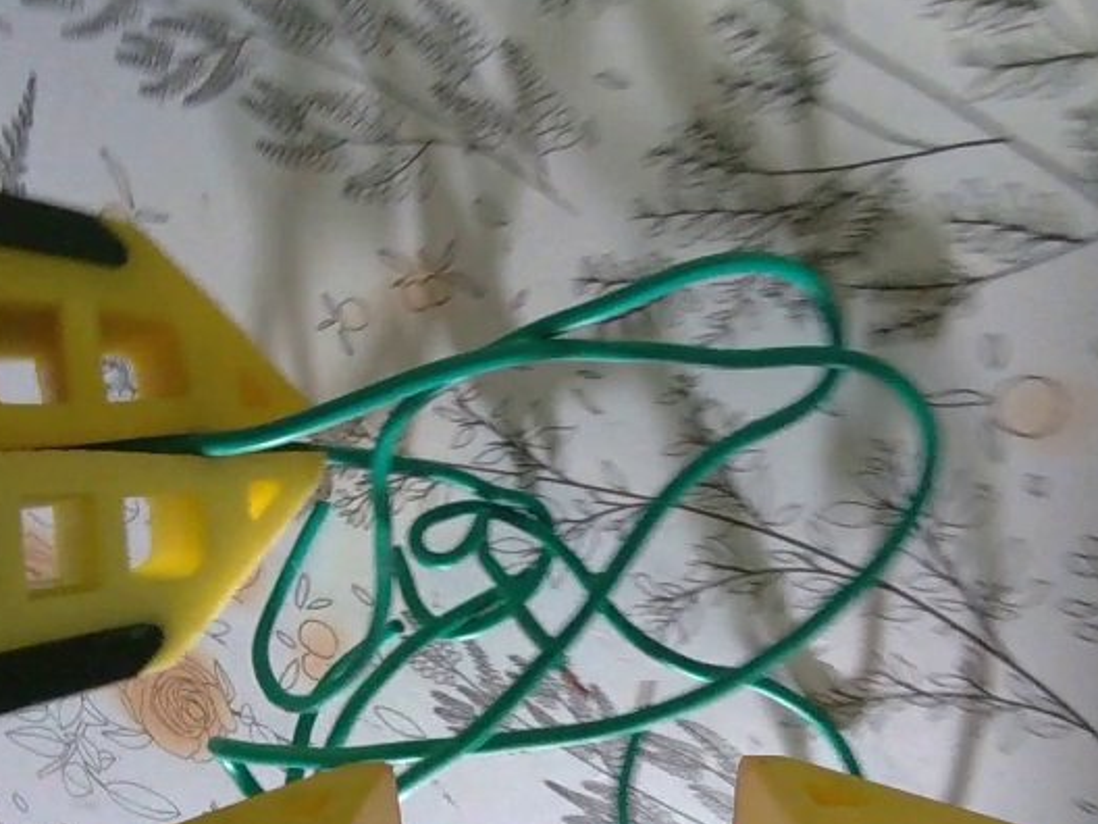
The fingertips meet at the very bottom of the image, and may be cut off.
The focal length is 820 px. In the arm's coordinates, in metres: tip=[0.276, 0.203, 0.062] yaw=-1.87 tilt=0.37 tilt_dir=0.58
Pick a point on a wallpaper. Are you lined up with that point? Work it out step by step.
Wallpaper: at (400, 175)
Spot straight below the gripper: (646, 637)
Offset right in the image ≈ -0.042 m
Offset up in the image ≈ 0.077 m
Image right, in the arm's axes = (cos(yaw), sin(yaw)) = (cos(-1.87), sin(-1.87)) = (-0.295, -0.956)
Image up, in the arm's axes = (-sin(yaw), cos(yaw)) = (0.956, -0.295)
Move = offset right × image right + offset up × image up = -0.042 × (-0.295, -0.956) + 0.077 × (0.956, -0.295) = (0.086, 0.017) m
Target = tip + move = (0.276, 0.203) + (0.086, 0.017) = (0.362, 0.220) m
Distance to move = √(0.086² + 0.017²) = 0.088 m
Lined up (within 0.02 m)? 0.088 ≥ 0.02, so no
